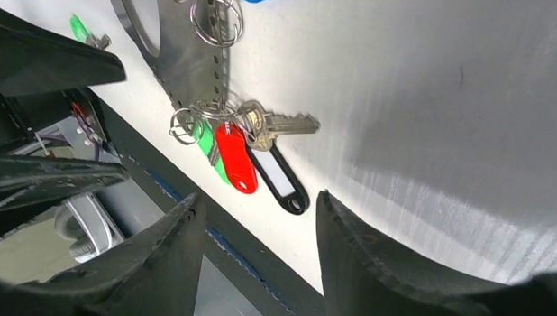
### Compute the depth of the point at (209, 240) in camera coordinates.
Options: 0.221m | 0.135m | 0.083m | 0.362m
0.362m

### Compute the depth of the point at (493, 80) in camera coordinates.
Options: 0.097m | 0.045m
0.097m

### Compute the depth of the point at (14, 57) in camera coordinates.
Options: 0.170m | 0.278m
0.170m

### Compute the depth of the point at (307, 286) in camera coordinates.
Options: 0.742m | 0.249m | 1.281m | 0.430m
0.249m

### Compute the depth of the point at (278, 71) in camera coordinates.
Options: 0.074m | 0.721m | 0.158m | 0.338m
0.158m

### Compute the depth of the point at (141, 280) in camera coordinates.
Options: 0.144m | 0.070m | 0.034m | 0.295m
0.070m

